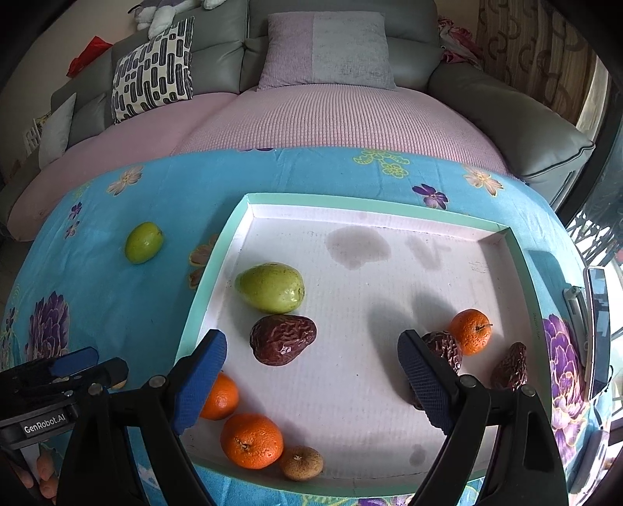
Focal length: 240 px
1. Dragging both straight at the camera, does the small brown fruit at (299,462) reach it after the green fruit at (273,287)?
no
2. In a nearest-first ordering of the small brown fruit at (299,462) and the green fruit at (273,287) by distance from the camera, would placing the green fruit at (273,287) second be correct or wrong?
correct
